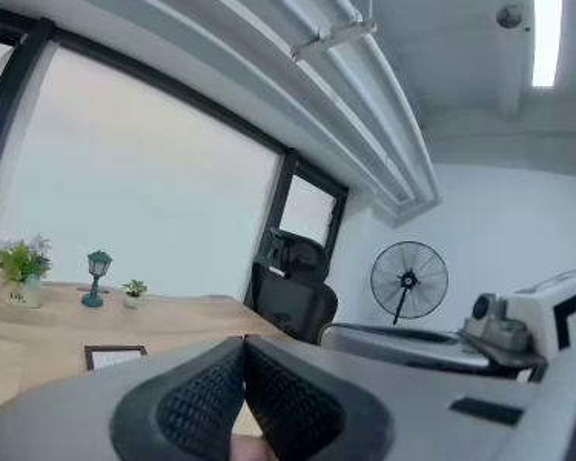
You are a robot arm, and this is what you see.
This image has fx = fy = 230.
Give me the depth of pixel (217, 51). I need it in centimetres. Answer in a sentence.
It's roughly 85.0cm from the lens.
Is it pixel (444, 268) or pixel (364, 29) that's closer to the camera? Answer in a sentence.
That's pixel (364, 29).
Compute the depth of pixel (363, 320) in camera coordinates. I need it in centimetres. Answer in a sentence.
I'd say 268.1cm.
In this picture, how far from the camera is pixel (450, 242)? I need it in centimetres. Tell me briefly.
243.3cm, roughly.
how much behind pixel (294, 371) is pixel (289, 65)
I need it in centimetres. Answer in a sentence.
Pixel (289, 65) sits 99.6cm further back.
